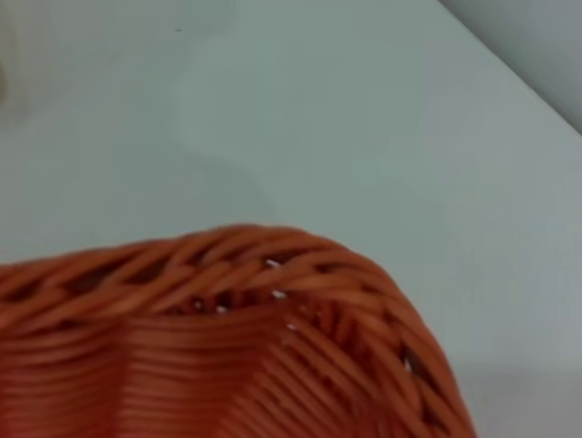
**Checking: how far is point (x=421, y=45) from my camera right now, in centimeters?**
The estimated depth of point (x=421, y=45) from the camera is 30.3 centimeters.

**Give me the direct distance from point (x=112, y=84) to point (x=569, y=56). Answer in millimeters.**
The distance separating point (x=112, y=84) and point (x=569, y=56) is roughly 149 millimeters.

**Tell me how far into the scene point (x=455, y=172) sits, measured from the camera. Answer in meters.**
The distance from the camera to point (x=455, y=172) is 0.285 meters.

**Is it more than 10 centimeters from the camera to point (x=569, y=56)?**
yes

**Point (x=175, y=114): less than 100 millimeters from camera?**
no

